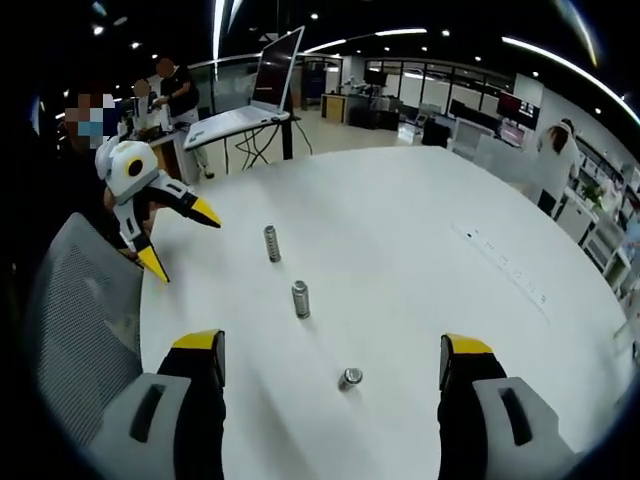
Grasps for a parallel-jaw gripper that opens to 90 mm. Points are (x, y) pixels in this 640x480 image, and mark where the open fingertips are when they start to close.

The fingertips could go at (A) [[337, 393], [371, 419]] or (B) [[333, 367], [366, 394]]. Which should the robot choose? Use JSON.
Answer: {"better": "B", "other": "finger_hits_object"}

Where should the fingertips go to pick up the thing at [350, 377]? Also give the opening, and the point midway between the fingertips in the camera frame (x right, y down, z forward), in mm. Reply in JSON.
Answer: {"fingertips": [[332, 370], [366, 392]], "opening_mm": 37, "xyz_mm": [18, 121, 158]}

